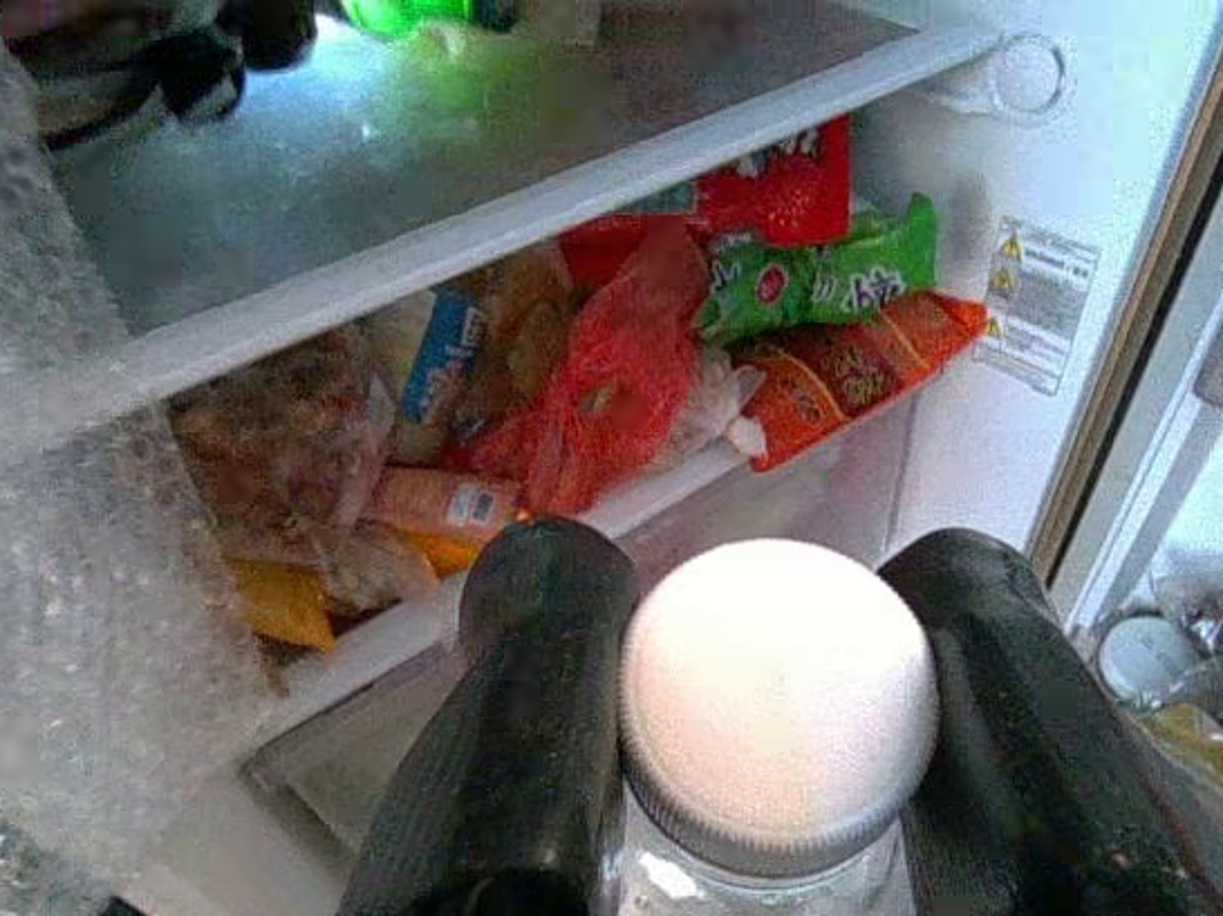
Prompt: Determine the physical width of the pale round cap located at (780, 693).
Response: 2.6 centimetres

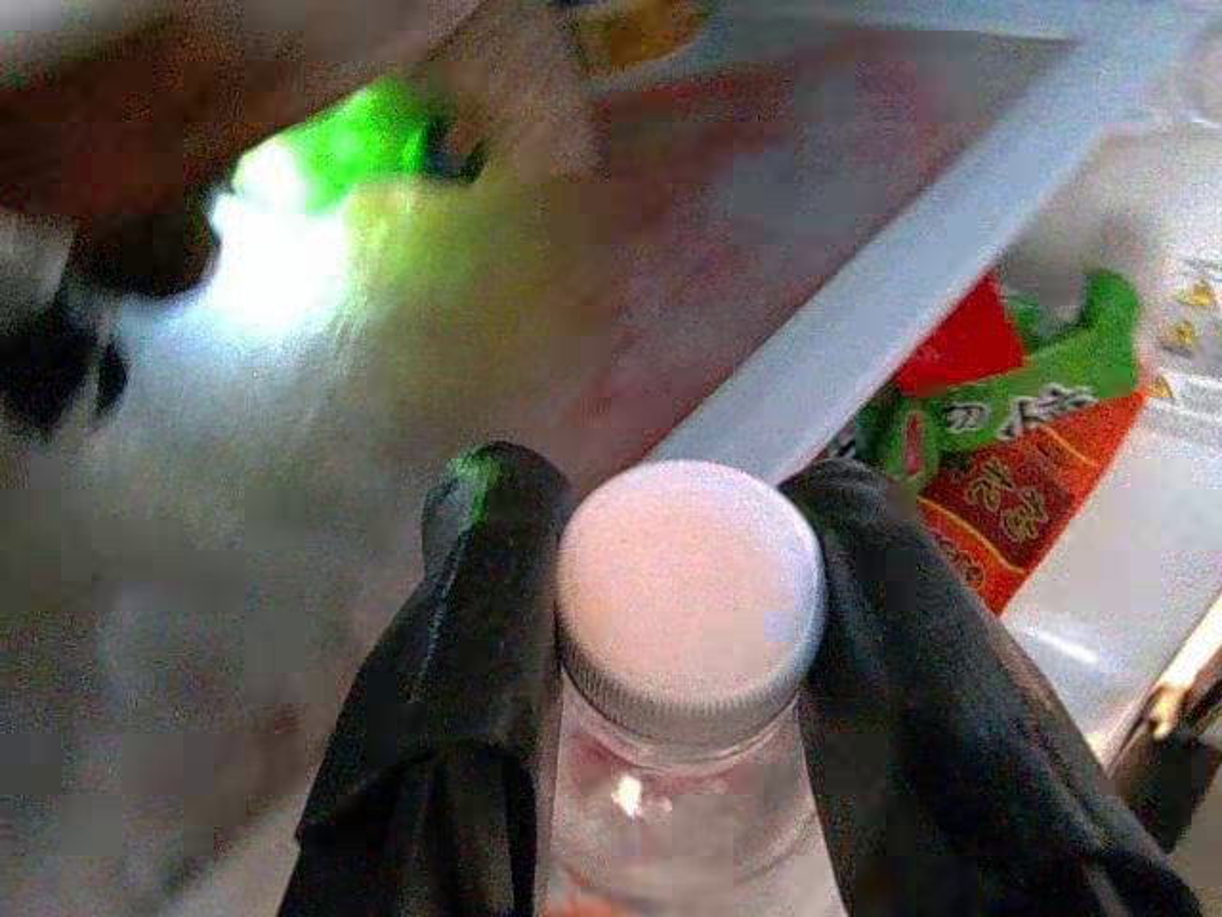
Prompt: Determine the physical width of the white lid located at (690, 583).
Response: 2.6 centimetres

